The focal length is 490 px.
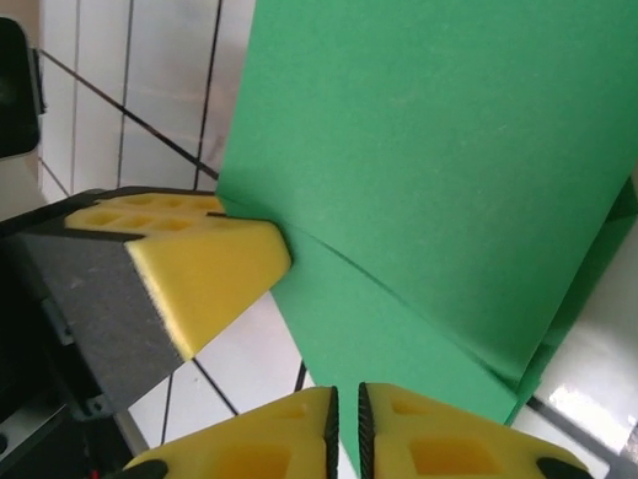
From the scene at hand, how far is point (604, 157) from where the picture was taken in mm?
90

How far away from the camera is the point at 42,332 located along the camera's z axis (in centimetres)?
14.8

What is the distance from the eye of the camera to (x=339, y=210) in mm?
126

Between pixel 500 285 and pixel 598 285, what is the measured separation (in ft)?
0.067

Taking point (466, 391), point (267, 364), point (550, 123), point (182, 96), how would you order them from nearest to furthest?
1. point (550, 123)
2. point (466, 391)
3. point (267, 364)
4. point (182, 96)

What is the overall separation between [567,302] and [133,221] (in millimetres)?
115

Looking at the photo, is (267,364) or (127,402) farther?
(267,364)

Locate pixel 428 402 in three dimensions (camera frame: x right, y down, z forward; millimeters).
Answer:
(18, 27, 81)

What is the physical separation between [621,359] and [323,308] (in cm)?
7.6

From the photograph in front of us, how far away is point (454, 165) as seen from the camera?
10.6 cm

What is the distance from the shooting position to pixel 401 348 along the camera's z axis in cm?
12.8

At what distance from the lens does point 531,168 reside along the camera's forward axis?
0.097 m

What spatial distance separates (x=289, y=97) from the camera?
0.124 m

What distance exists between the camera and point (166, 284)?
0.409 ft

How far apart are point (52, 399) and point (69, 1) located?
324 mm

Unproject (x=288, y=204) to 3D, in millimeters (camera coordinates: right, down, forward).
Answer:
(-8, -10, 135)

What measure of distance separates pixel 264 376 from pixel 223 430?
139mm

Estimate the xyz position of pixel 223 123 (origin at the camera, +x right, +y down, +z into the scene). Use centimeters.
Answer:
(-4.2, -5.1, 21.4)

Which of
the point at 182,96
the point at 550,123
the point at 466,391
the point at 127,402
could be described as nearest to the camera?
the point at 550,123

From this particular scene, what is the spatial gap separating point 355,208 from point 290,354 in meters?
0.089

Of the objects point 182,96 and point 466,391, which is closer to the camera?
point 466,391

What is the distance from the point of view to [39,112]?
0.166 meters

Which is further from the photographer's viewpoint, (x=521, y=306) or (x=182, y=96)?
(x=182, y=96)
